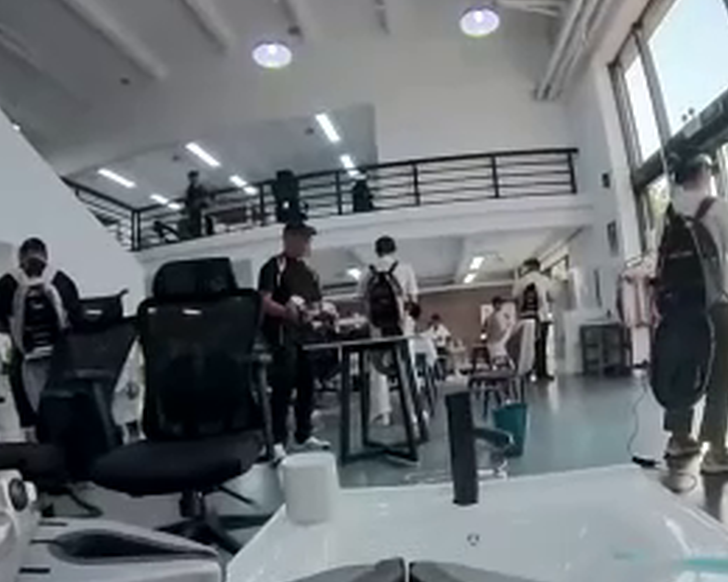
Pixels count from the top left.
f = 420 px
Straight-line distance, the spot at pixel (469, 15) to the spot at pixel (281, 51) in feet?
~9.2 feet.
What is the distance between the camera and the spot at pixel (357, 188) in feet?
~24.5 feet.
Which one's nearer, the spot at pixel (281, 51) or the spot at pixel (222, 314)?
The spot at pixel (222, 314).
What's the depth of the spot at pixel (561, 530) in this frame in feet?
~1.6 feet.
Is the spot at pixel (43, 505) nearer the camera than the spot at pixel (469, 15) is? Write 1 for yes and 0 for no.
1
How far off is the spot at pixel (611, 407) from whoever took this picture in feet?
~11.3 feet.
What's the spatial distance between the spot at pixel (611, 407) and the spot at pixel (357, 188) in feet?
~18.1 feet.
